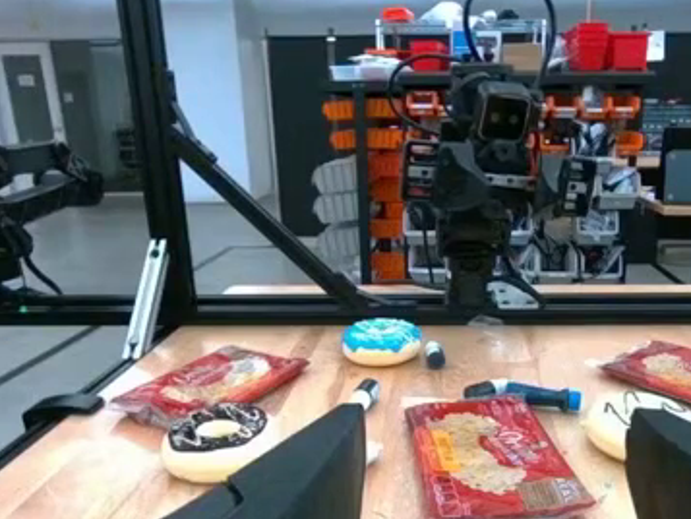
Before approaching the red snack packet located at (500, 485), how far must I move horizontally and vertically to be lined up in m?
=> Translate 0.03 m to the right and 0.19 m down.
What left-right and up-down translation of the end effector aligns it with the pale donut located at (217, 442), leaving depth alone in m?
=> Move 0.16 m to the left and 0.18 m down.
Give the along-axis distance from the fingertip plane to the red snack packet located at (500, 485). I need it in m.
=> About 0.25 m.
What distance is the pale donut located at (217, 442) from the camera at in m?
=> Its depth is about 0.44 m.
